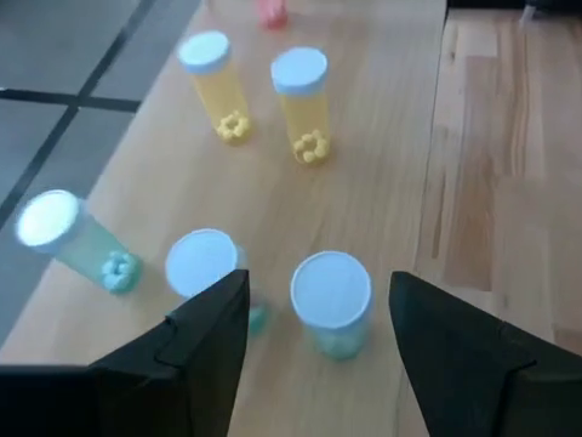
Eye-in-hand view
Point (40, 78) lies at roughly 196 cm from the camera.
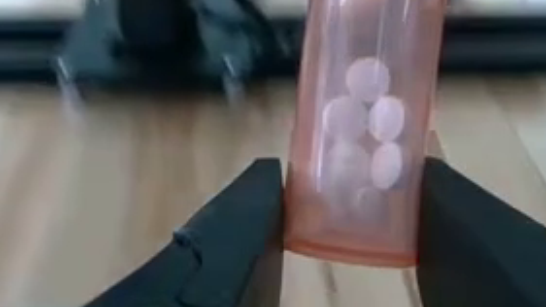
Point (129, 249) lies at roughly 32 cm from the camera.
